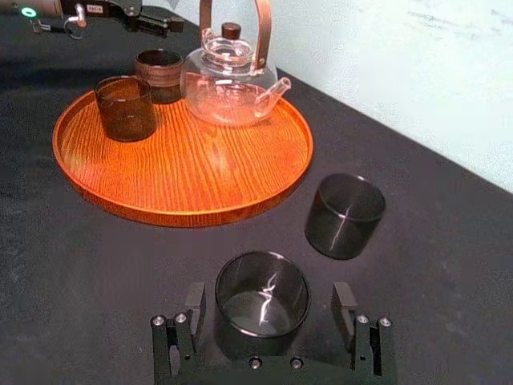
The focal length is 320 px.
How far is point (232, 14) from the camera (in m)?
0.69
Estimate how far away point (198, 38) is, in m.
0.71
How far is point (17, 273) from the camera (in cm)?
26.2
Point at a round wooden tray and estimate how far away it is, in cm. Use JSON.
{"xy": [196, 174], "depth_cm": 37.3}
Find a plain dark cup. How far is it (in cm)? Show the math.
Position in the image: (348, 206)
Edge pixels: (324, 253), (362, 177)
Size in the image = sqrt((362 - 324)**2 + (253 - 177)**2) = 85 px
Actual size ~ 8.6 cm
Distance = focal length * actual size / size in the image = 320 * 8.6 / 85 = 32.4 cm
